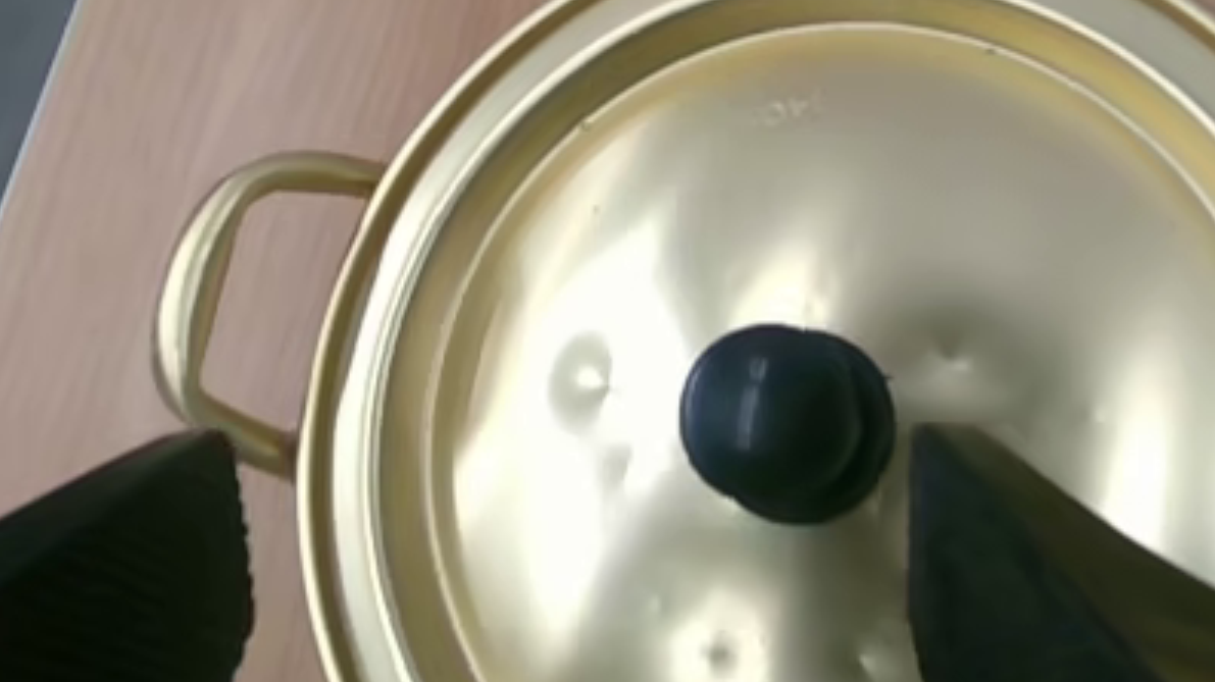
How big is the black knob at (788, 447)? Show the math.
Physical size ≈ 2.7 cm
Edge pixels: (788, 325), (788, 524)
Size in pixels = 524 - 325 = 199 px
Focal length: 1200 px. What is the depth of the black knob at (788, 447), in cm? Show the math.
Depth = focal length · physical size / size in pixels = 1200 · 2.7 / 199 = 16.3 cm
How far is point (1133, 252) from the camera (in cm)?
17.3
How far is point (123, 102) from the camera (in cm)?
32.1
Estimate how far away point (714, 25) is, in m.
0.201
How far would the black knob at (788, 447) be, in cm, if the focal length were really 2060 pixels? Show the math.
Depth = focal length · physical size / size in pixels = 2060 · 2.7 / 199 = 27.9 cm
